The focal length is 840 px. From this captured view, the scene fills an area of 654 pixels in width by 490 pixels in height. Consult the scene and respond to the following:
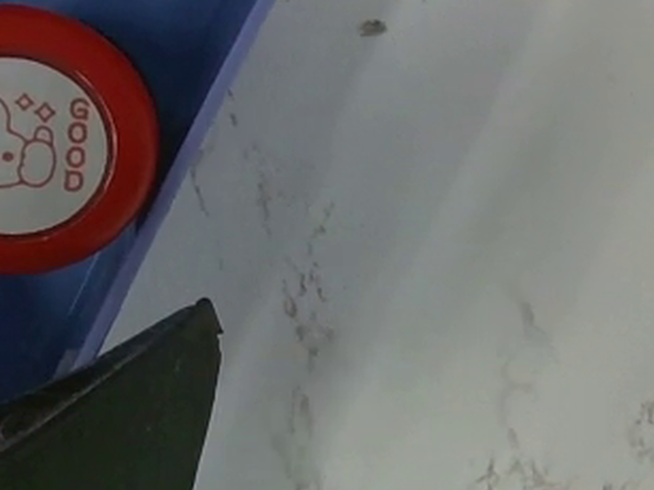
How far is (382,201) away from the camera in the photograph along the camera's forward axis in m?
0.20

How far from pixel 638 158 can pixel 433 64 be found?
0.202 feet

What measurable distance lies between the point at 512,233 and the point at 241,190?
2.68 inches

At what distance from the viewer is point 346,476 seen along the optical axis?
0.21 metres

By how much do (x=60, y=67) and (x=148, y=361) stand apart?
0.164 ft

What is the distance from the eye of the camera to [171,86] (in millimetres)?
188

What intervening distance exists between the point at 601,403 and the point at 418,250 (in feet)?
0.23

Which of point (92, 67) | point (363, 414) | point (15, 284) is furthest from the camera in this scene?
point (363, 414)

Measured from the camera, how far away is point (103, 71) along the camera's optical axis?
140 millimetres

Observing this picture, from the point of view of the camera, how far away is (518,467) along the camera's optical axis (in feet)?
0.72

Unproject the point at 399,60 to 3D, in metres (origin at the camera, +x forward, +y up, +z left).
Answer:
(0.197, 0.044, -0.017)

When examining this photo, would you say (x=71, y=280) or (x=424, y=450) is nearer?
(x=71, y=280)

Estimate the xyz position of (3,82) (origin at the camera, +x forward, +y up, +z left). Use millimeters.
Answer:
(138, 26, 50)

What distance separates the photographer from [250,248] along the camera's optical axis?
0.20 metres

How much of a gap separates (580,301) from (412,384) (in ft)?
0.16

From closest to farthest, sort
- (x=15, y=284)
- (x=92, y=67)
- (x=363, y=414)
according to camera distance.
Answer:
(x=92, y=67), (x=15, y=284), (x=363, y=414)

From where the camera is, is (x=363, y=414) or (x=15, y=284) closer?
(x=15, y=284)

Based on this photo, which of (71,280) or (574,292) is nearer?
(71,280)

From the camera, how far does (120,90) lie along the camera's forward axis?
14.1 centimetres

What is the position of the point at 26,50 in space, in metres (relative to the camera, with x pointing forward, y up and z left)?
(0.138, 0.031, 0.046)

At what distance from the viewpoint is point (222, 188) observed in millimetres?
195

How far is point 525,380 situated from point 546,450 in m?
0.02

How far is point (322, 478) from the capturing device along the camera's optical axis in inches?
8.27
